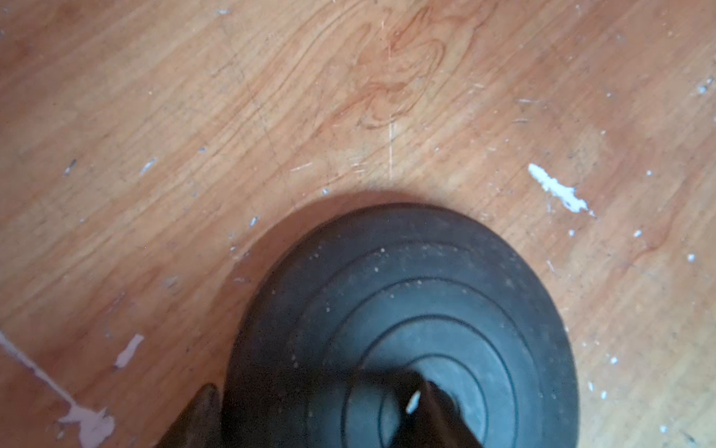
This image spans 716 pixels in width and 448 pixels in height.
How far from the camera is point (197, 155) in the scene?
0.106 meters

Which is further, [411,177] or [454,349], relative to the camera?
[411,177]

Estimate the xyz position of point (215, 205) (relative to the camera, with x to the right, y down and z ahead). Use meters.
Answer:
(-0.046, -0.006, 0.107)

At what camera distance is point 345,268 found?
0.099 metres

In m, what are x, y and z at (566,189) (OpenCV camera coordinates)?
(0.080, -0.013, 0.148)

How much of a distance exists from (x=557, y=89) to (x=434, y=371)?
11.8 cm

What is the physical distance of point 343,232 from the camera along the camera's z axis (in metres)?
0.104

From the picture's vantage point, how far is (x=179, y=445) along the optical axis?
0.070 m

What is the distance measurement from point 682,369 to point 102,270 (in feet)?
0.704

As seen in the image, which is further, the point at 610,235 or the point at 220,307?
the point at 610,235

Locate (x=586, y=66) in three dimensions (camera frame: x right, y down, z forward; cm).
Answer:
(9.4, -6.2, 15.6)

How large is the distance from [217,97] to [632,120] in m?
0.169

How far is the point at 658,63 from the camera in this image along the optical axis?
168 millimetres

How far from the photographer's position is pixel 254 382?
9.4cm

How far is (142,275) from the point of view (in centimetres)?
10.0

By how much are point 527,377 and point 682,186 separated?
0.391ft

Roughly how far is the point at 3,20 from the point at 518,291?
17.5 cm

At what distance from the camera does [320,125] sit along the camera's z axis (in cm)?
12.0

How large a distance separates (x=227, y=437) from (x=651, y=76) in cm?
21.2

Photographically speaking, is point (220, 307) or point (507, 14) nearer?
point (220, 307)

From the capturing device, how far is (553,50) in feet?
0.496
